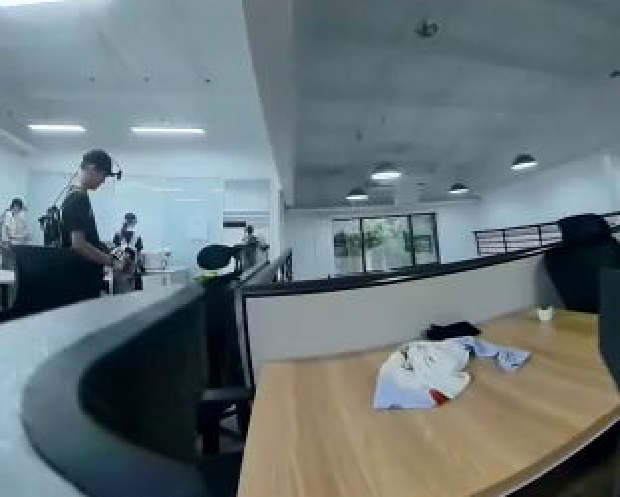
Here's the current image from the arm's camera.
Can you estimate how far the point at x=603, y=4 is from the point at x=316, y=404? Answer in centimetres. approx. 460cm
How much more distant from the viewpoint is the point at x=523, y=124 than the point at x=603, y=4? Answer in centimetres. approx. 327cm
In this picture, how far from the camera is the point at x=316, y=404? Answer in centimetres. approx. 84cm
